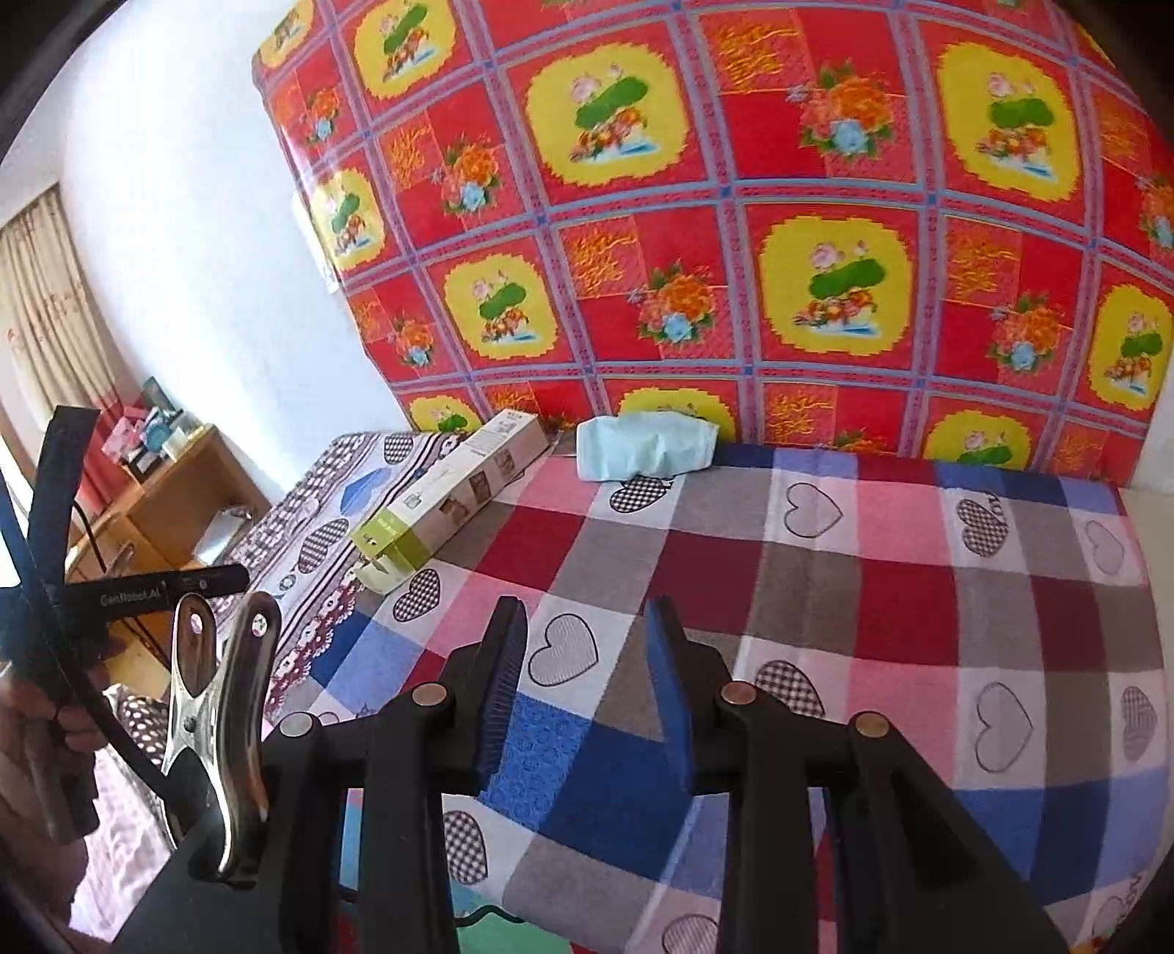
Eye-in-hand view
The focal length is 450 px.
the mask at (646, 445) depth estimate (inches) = 14.7
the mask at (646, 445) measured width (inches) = 2.3
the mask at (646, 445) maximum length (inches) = 4.9
